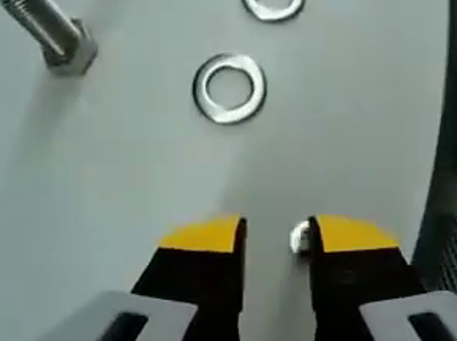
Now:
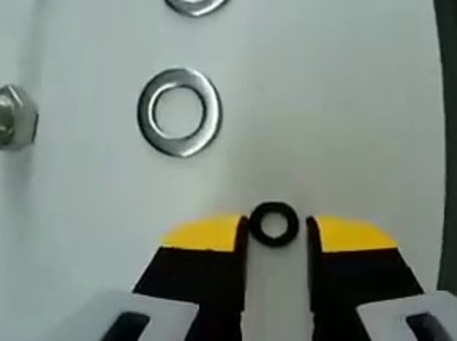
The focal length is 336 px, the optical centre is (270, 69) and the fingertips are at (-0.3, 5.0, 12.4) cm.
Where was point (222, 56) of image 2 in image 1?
[276, 59]
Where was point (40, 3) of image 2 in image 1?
out of view
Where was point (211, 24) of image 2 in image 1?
[273, 32]
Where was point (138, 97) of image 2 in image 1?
[198, 66]
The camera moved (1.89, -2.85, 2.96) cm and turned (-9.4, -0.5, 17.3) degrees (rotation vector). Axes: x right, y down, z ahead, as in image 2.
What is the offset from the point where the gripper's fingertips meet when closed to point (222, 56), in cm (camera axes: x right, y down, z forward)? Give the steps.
In image 1: (276, 59)
Lens distortion: small
Corrected for the turn = (276, 59) rotated by (9.4, 0.5, -17.3) degrees = (267, 2)
Disparity in y = 2 − 56 = -54 px
Pixels from centre = 2 − 69 = -67 px
Depth = (focal length × move down − pixels from centre × move ahead) / disparity = (336 × (-2.85) − (-67) × 2.96) / (-54) = (-957.6 − (-198.32)) / (-54) = -759.28 / (-54) = 14.1 cm
Right of the camera = (x − centre x) × depth / focal length = (222 − 270) × 14.1 / 336 = -2.0 cm
Down from the camera = (y − centre y) × depth / focal length = (56 − 69) × 14.1 / 336 = -0.5 cm
Offset = (right, down, depth) − fingertips = (-2.0, -0.5, 14.1) − (-0.3, 5.0, 12.4) = (-1.7, -5.5, 1.7) cm
Between the fingers? no
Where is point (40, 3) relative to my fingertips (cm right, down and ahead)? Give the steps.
In image 1: out of view, so can't triangulate
Depth by eye ≈ 14.8 cm
Right of the camera ≈ -12.5 cm
Down from the camera ≈ -3.6 cm
Offset = (right, down, depth) − fingertips = (-12.5, -3.6, 14.8) − (-0.3, 5.0, 12.4) = (-12.2, -8.6, 2.4) cm
Between the fingers? no
